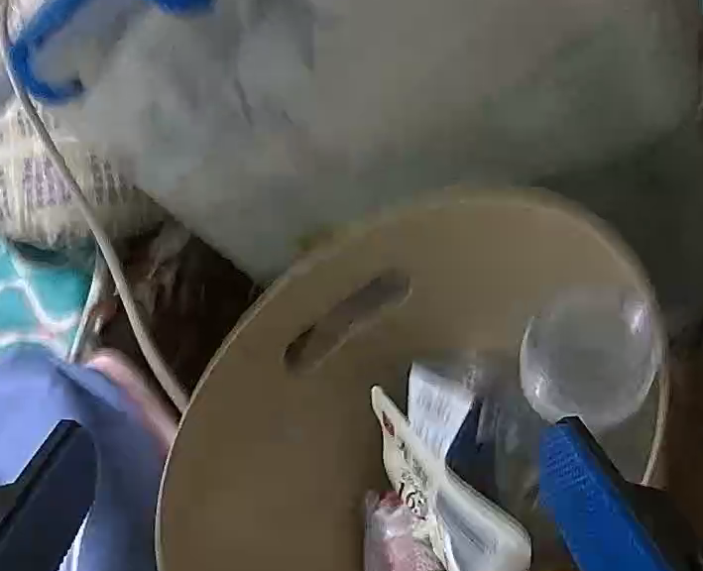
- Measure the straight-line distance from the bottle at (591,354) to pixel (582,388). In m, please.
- 0.011 meters
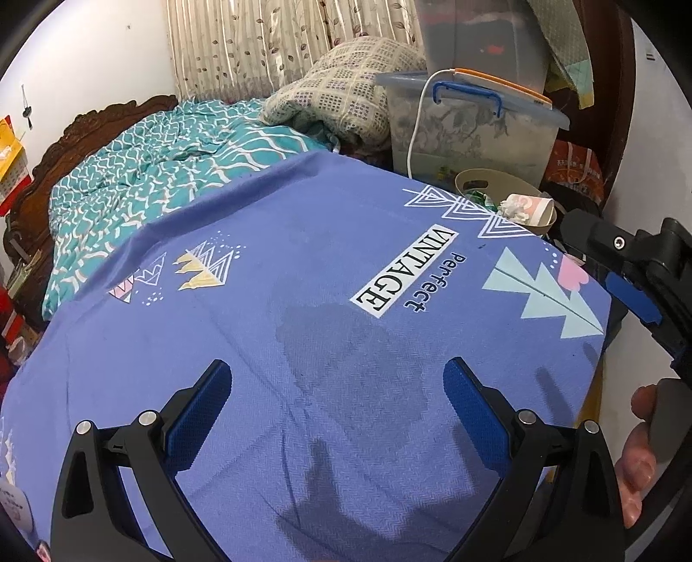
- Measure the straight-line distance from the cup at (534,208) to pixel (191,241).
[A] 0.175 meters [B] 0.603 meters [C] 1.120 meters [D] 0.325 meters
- B
